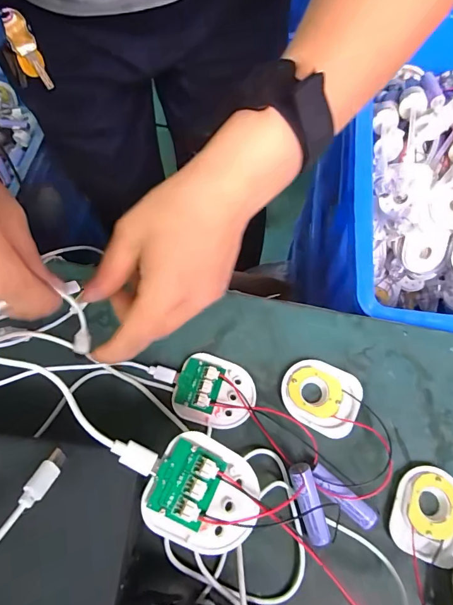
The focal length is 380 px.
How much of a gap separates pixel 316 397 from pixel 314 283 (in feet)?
1.014

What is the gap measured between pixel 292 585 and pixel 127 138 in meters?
0.538

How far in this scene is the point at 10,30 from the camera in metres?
0.375

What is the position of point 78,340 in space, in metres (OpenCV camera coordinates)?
(-0.098, 0.025, 0.252)

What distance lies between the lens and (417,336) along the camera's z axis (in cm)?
31.0

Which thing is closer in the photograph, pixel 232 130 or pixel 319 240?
pixel 232 130

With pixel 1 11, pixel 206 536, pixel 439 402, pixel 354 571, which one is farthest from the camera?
pixel 1 11

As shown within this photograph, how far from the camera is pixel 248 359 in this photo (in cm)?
29.0

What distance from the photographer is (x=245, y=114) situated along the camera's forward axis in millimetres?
212

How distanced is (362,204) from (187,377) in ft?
0.768

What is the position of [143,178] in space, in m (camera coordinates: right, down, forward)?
(-0.132, -0.195, 0.606)

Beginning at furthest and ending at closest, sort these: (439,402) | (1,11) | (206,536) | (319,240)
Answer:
(319,240) → (1,11) → (439,402) → (206,536)

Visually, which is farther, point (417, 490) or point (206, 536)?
point (417, 490)

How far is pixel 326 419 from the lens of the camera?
0.272 m

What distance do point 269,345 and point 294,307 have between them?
4.0cm

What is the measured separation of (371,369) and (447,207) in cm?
21.9

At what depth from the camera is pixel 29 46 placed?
0.391m

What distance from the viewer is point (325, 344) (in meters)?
0.299

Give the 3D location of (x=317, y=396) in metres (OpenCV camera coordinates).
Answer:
(0.069, 0.072, 0.287)

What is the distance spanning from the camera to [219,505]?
0.191 meters

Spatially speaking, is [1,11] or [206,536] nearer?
[206,536]

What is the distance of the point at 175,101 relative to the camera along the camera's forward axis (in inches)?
20.18

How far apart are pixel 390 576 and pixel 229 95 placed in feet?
1.681
